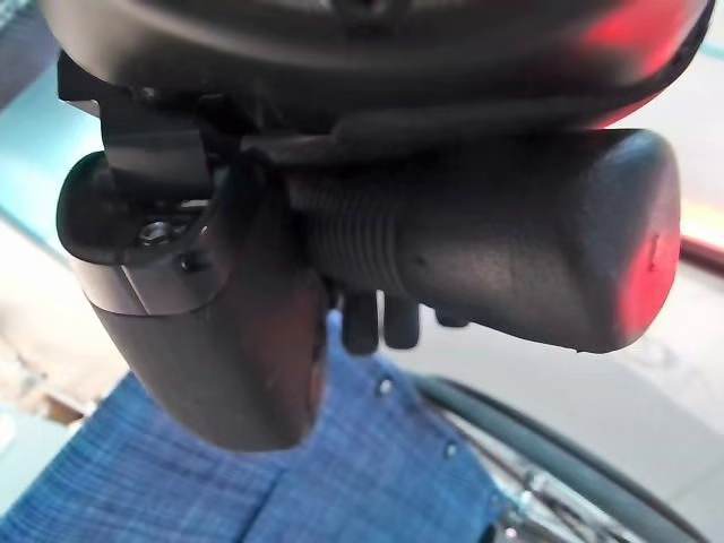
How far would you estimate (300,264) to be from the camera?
7.1 centimetres

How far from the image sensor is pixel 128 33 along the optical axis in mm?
43

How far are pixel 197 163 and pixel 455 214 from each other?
4.1 centimetres

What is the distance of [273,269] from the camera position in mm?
65

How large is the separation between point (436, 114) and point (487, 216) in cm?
1.7

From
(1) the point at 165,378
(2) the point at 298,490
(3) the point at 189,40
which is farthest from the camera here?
(2) the point at 298,490

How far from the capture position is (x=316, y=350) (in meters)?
0.081

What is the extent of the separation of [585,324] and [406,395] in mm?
187

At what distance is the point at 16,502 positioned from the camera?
8.5cm

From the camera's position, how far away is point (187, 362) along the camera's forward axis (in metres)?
0.063

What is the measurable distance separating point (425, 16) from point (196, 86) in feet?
0.108

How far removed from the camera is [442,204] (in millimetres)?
55

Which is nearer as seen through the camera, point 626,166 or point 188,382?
point 626,166

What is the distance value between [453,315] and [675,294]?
863 mm

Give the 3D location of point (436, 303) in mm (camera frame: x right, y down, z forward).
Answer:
(14, 4, 63)

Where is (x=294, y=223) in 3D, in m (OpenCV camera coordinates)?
(-0.013, -0.012, 0.069)

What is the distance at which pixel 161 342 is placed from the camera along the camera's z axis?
0.198 feet

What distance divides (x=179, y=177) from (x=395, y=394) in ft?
0.629

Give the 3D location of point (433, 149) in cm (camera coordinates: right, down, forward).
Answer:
(1.2, -2.2, 5.6)

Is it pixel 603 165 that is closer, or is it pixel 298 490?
pixel 603 165

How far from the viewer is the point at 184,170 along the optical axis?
0.054 meters

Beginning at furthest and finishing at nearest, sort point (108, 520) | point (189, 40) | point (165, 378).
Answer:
point (108, 520) → point (165, 378) → point (189, 40)
